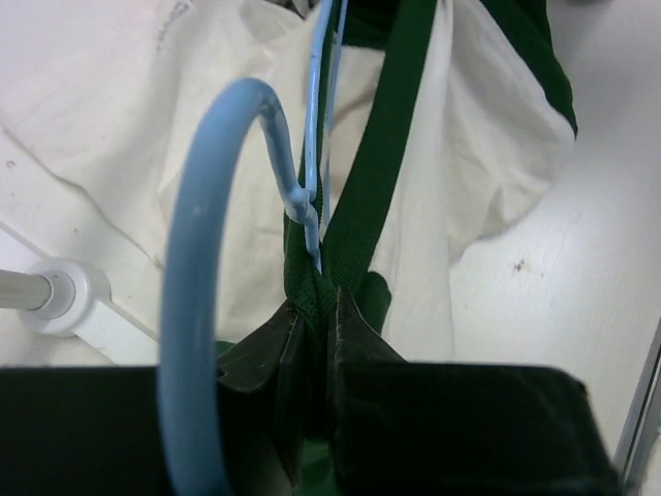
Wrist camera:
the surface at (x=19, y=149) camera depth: 13 inches
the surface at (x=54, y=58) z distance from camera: 14 inches
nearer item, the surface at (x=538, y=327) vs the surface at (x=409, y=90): the surface at (x=409, y=90)
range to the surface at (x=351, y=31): 12 inches
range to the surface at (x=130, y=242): 13 inches
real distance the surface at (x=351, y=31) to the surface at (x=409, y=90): 5 inches
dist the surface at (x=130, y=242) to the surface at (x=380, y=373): 13 inches
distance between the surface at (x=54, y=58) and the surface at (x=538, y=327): 18 inches
